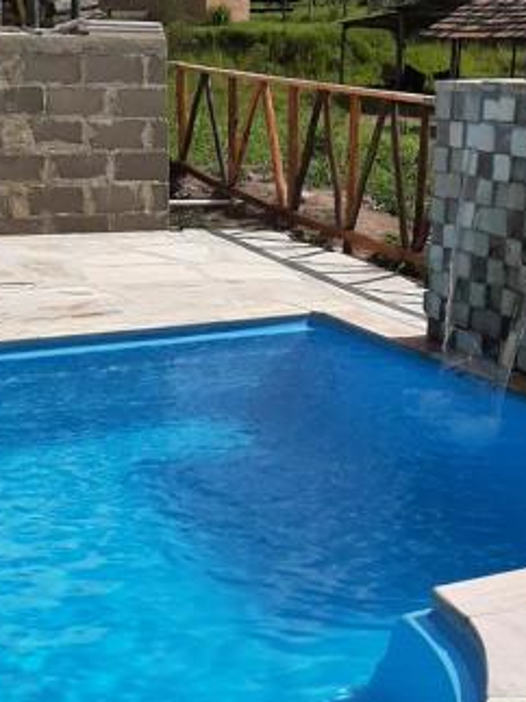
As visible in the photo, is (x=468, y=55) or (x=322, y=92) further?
(x=468, y=55)

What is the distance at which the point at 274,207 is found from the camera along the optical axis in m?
10.8

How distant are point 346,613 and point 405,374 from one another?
2594 mm

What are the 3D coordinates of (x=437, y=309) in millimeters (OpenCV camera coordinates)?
(994, -233, 7039)

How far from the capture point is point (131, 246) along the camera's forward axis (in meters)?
9.86

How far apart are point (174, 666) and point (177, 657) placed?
0.05 meters

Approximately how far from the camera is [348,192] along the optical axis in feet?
31.5

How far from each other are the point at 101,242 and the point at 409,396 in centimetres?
421

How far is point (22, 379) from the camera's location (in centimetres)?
679

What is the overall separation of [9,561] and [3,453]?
1.16 m

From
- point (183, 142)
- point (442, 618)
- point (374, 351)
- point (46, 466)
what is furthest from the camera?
point (183, 142)

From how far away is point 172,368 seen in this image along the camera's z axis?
703 cm

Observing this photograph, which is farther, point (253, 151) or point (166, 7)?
point (166, 7)

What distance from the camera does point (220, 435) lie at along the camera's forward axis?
19.9 ft

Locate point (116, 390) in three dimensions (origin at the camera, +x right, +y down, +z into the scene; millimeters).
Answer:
(-784, 212, 6708)

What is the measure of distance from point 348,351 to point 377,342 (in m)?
0.18

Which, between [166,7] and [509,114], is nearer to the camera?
[509,114]

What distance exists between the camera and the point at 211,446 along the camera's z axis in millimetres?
5919

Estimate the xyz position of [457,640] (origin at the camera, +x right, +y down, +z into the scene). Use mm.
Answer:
(576, 856, 3631)

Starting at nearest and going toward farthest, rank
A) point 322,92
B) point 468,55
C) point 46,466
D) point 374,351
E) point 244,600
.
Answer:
point 244,600
point 46,466
point 374,351
point 322,92
point 468,55

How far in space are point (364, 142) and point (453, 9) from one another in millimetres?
11290

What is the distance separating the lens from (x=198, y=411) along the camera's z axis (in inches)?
252

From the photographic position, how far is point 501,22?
885 inches
